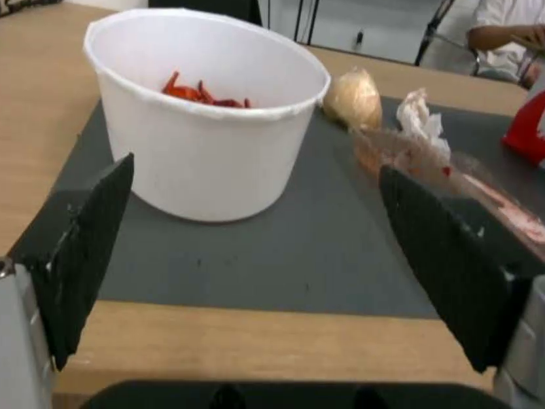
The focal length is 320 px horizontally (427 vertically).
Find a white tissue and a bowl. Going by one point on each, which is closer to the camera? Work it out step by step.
White tissue: at (424, 126), depth ≈ 48.0 cm
Bowl: at (214, 164), depth ≈ 23.7 cm
Depths: 23.7 < 48.0
Closer to the camera: bowl
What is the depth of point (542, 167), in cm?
48.0
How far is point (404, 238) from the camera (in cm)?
10.6
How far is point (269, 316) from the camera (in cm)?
22.5
